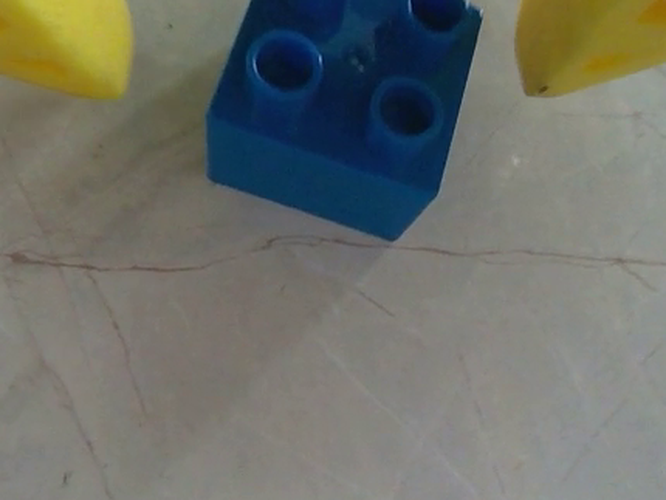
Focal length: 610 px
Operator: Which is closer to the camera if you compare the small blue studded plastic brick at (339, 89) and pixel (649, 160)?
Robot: the small blue studded plastic brick at (339, 89)
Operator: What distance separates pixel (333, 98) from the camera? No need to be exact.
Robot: 83 mm
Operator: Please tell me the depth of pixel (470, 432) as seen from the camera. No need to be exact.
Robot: 91 mm
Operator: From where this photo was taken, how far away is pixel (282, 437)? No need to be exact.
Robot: 86 mm
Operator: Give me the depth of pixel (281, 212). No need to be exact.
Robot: 96 mm
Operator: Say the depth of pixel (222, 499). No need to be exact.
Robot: 82 mm
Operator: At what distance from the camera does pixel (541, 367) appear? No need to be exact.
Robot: 96 mm
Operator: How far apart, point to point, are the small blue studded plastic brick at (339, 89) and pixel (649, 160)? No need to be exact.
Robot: 63 mm
